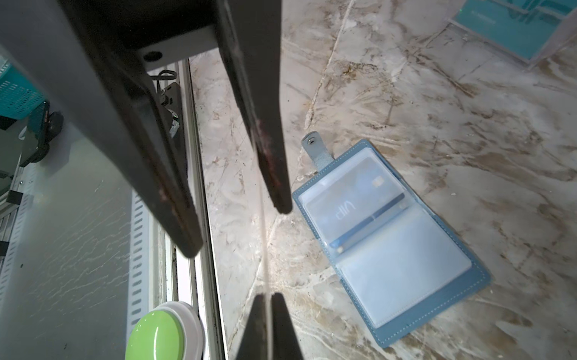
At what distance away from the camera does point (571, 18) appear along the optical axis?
0.734ft

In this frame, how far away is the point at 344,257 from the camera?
255 mm

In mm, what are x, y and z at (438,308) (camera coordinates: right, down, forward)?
(120, 97, 224)

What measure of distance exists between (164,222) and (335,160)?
24.0 centimetres

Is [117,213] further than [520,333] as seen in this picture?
Yes

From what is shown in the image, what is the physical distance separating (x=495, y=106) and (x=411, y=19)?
14.7cm

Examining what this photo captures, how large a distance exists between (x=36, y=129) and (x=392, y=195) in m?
0.825

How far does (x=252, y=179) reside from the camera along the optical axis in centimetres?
33.5

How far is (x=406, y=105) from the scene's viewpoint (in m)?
0.290

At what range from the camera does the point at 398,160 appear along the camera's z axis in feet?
0.902

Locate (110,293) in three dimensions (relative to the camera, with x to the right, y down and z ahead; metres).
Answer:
(-0.259, 0.153, 0.360)

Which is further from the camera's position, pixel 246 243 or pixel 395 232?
pixel 246 243

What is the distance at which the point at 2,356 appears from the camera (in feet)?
1.331

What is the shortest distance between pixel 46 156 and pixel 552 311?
0.896 m

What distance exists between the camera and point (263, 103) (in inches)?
2.78

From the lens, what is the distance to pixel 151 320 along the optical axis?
0.284 meters

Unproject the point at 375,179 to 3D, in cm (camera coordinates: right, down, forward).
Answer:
(8.7, -0.1, 26.8)

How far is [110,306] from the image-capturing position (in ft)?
1.157

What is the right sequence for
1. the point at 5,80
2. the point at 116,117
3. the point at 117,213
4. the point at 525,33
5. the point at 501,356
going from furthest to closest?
the point at 5,80 → the point at 117,213 → the point at 525,33 → the point at 501,356 → the point at 116,117

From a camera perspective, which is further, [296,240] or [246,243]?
[246,243]

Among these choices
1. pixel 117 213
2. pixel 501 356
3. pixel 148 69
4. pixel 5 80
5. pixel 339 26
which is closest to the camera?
pixel 148 69

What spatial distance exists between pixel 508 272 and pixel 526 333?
0.125ft

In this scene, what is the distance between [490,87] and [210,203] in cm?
34.2
